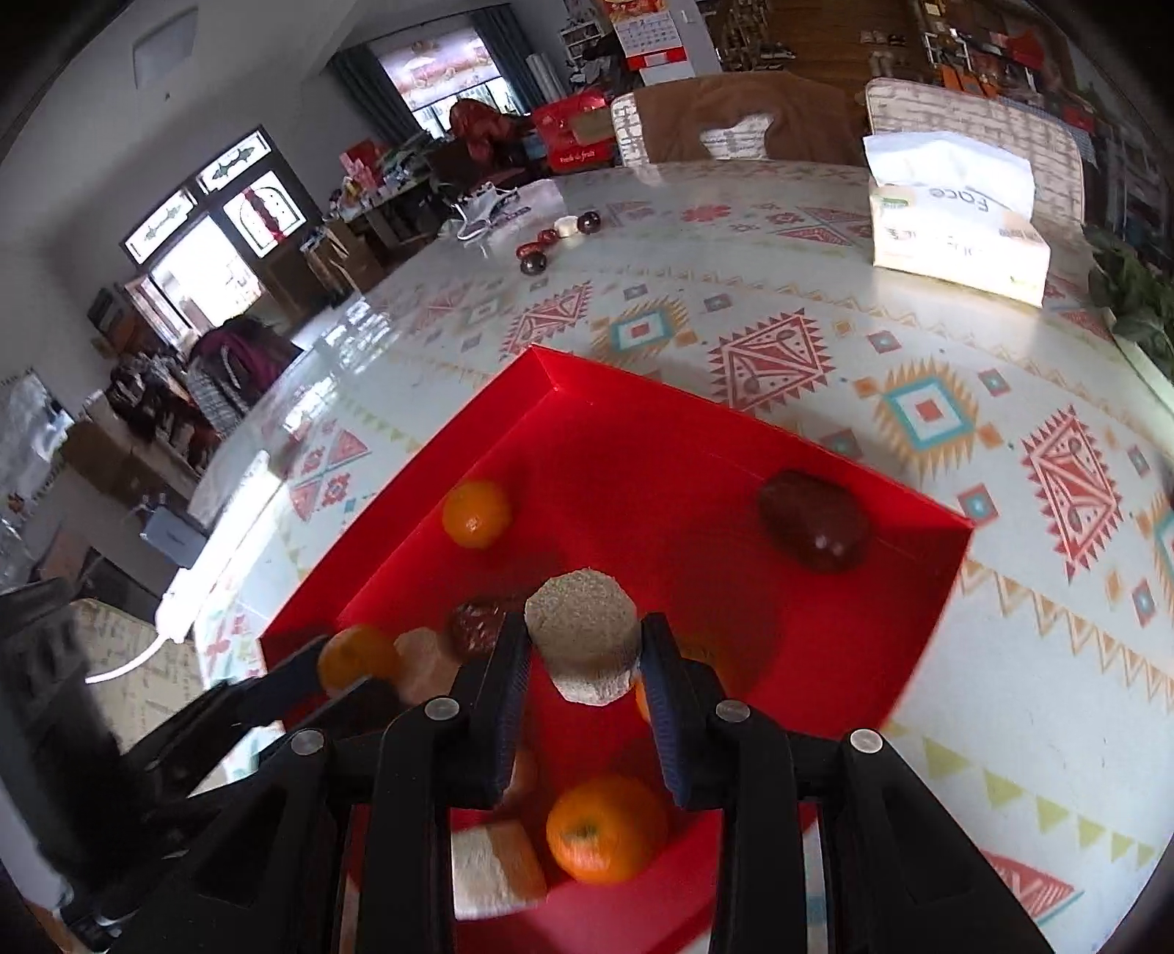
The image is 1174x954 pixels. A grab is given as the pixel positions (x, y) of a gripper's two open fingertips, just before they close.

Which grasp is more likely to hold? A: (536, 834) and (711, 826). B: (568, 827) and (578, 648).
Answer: A

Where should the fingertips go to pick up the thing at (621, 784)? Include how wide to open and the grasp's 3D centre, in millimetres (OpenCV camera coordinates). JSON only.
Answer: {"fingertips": [[594, 750], [646, 902]], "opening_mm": 59, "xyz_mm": [13, 104, 119]}

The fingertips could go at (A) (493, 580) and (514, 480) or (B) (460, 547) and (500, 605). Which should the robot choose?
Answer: A

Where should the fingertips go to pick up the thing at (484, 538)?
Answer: [[430, 542], [559, 509]]

